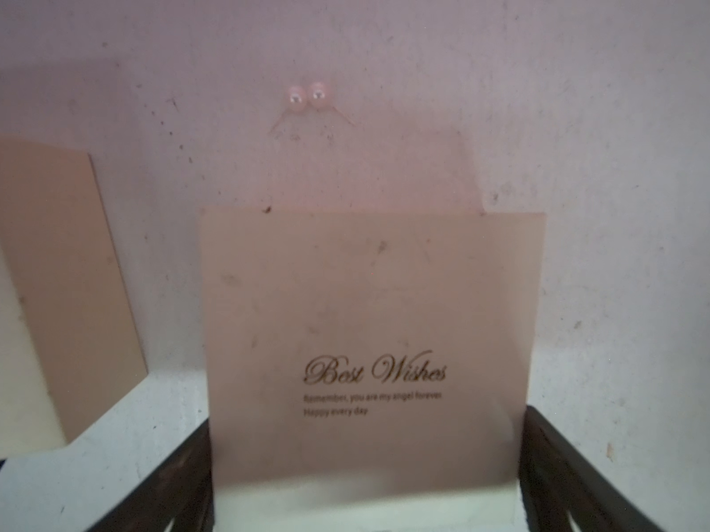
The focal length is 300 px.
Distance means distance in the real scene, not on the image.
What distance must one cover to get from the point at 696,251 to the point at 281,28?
0.178m

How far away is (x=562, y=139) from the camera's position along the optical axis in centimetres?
10.9

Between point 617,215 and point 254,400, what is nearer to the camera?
point 254,400

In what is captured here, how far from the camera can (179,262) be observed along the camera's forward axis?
109mm

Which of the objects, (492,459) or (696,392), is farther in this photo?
(696,392)

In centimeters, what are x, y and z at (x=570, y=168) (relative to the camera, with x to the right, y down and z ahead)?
(8.1, -3.5, 11.0)

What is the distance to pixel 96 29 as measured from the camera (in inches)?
3.73

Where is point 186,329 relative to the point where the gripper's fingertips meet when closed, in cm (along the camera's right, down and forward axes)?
(-6.5, -2.7, 1.8)

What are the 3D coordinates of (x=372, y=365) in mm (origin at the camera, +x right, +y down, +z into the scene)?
(5, 24, 77)

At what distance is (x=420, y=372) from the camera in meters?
0.078

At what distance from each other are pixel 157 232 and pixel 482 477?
12.6cm

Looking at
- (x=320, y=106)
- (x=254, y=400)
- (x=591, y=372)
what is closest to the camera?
(x=254, y=400)

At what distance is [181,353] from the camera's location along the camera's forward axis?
11.5 centimetres

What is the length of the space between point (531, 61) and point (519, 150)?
0.094ft

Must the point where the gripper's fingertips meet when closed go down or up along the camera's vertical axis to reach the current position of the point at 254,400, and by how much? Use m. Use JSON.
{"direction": "up", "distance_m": 0.017}

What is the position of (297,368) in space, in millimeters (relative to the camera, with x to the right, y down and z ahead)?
(-14, 24, 76)

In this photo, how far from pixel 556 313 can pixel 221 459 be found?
12.7 centimetres

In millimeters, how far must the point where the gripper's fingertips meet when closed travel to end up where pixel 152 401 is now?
84

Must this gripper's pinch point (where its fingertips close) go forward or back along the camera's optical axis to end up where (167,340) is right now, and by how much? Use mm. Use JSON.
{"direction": "forward", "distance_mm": 18}

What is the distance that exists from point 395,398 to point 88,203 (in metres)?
0.112

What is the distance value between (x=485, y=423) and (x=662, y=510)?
0.140 meters

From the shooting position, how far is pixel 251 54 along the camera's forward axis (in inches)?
3.90

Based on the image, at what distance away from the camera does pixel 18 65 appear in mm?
95

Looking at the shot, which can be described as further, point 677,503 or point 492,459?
point 677,503

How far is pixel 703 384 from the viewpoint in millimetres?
129

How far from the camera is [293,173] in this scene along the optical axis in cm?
10.6

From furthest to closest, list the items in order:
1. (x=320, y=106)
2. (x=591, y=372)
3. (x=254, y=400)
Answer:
(x=591, y=372) → (x=320, y=106) → (x=254, y=400)
